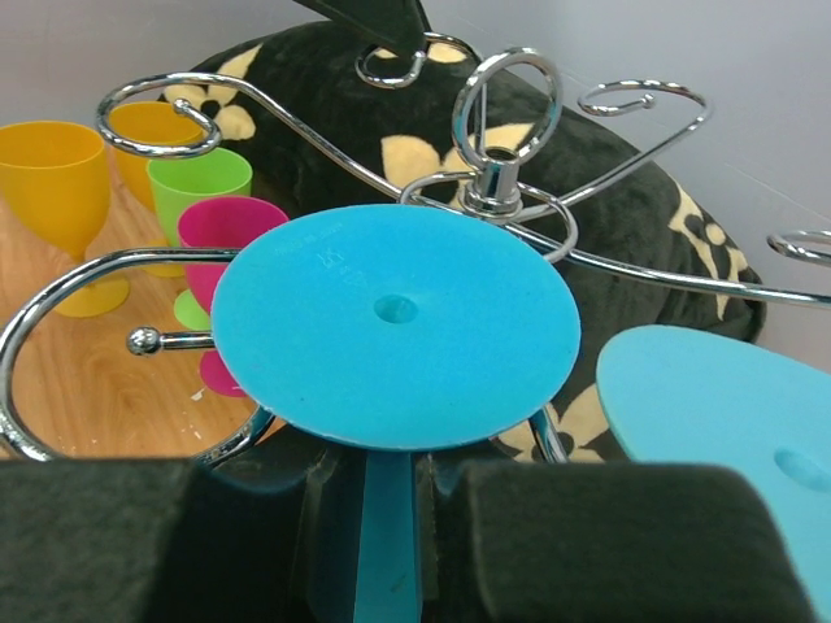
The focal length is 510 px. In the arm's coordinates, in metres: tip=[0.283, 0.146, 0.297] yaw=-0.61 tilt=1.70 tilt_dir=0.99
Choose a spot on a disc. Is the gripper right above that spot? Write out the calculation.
Disc: at (391, 327)
Where the gripper would land: (389, 374)
Error right in the picture: about -0.008 m
Error up in the picture: about -0.024 m (measured parallel to the ground, though from here the point appears above the landing spot)
Picture right, in the arm's axes = (cos(yaw), sin(yaw)) = (cos(-0.61), sin(-0.61)) = (0.820, -0.573)
Picture up, in the arm's axes = (-sin(yaw), cos(yaw)) = (0.573, 0.820)
Move = error right * picture right + error up * picture up = -0.008 * (0.820, -0.573) + (-0.024) * (0.573, 0.820) = (-0.020, -0.015) m
Goal = tip + move = (0.283, 0.146) + (-0.020, -0.015) = (0.263, 0.131) m
Length of the move = sqrt((-0.020)^2 + (-0.015)^2) = 0.025 m
Lined up (within 0.02 m)? 0.025 >= 0.02, so no
